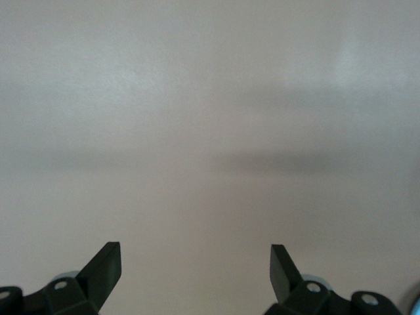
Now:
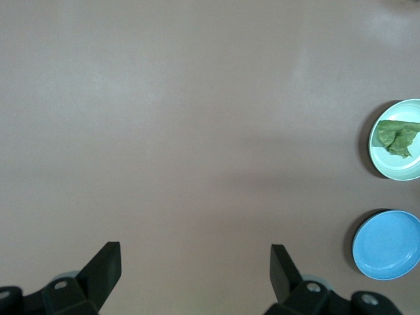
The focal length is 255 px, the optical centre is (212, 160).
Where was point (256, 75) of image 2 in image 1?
[279, 84]
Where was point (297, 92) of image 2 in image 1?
[344, 109]
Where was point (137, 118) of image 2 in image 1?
[97, 156]
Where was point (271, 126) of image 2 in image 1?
[300, 162]
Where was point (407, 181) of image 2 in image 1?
out of view
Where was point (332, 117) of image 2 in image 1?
[399, 146]
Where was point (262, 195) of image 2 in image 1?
hidden
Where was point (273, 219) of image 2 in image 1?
hidden
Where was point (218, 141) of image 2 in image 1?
[220, 186]
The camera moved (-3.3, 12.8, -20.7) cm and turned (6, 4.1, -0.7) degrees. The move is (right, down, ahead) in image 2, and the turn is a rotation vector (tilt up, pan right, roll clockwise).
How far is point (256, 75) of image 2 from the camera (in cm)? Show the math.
Match in image 1: (279, 84)
Lens distortion: small
Corrected for the turn = (279, 84) rotated by (-6, -4.1, 0.7) degrees = (259, 114)
Parallax in y = 114 - 75 = 39 px
Pixels from centre = 114 - 160 = -46 px
Depth = (focal length * move down - pixels from centre * move ahead) / parallax = (255 * 12.8 - (-46) * (-20.7)) / 39 = (3264 - 952.2) / 39 = 2311.8 / 39 = 59.3 cm
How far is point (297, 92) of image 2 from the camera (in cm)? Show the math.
Match in image 1: (344, 109)
Lens distortion: small
Corrected for the turn = (344, 109) rotated by (-6, -4.1, 0.7) degrees = (320, 139)
Parallax in y = 139 - 92 = 47 px
Pixels from centre = 139 - 160 = -21 px
Depth = (focal length * move down - pixels from centre * move ahead) / parallax = (255 * 12.8 - (-21) * (-20.7)) / 47 = (3264 - 434.7) / 47 = 2829.3 / 47 = 60.2 cm
